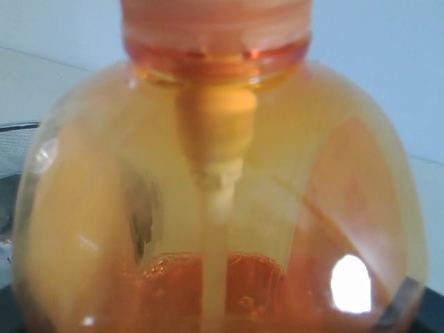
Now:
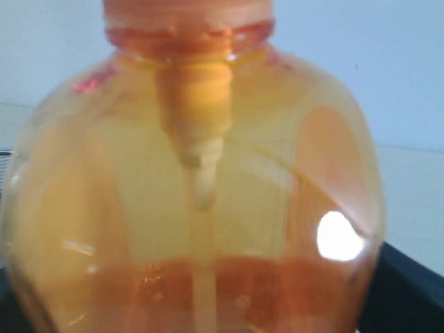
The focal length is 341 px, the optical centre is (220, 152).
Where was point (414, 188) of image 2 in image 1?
out of view
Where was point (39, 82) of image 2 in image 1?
[105, 49]
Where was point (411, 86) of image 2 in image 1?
out of view
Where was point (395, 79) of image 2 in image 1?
out of view
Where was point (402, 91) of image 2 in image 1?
out of view
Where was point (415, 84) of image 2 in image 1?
out of view
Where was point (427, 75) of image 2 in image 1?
out of view
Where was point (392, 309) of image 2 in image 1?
on the gripper
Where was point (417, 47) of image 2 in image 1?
out of view
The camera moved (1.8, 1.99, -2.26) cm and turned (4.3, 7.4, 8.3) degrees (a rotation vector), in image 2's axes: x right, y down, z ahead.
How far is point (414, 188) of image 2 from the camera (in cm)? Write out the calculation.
Match in image 1: out of view, so can't triangulate
Estimated depth ≈ 37.1 cm
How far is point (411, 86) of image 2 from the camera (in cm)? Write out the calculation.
Match in image 1: out of view, so can't triangulate
Estimated depth ≈ 40.1 cm
